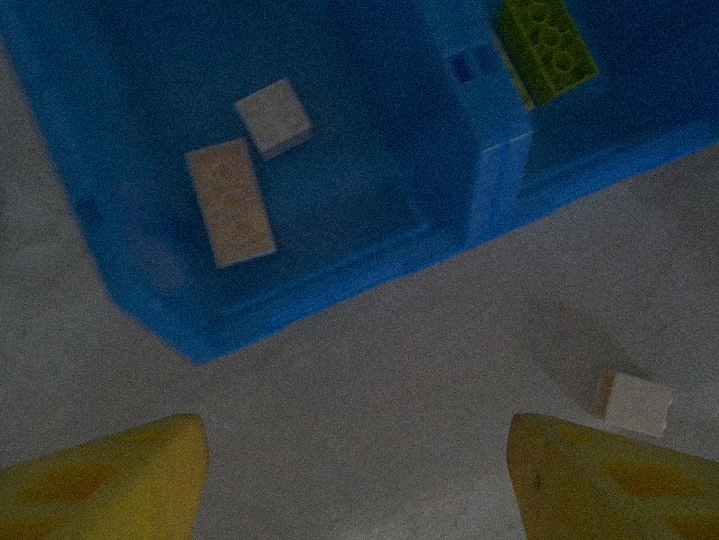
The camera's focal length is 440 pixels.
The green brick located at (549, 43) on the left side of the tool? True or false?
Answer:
False.
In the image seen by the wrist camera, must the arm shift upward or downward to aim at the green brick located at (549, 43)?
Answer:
Shift up, then it points at the green brick located at (549, 43).
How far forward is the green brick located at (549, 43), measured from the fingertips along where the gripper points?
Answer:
Something like 23cm.
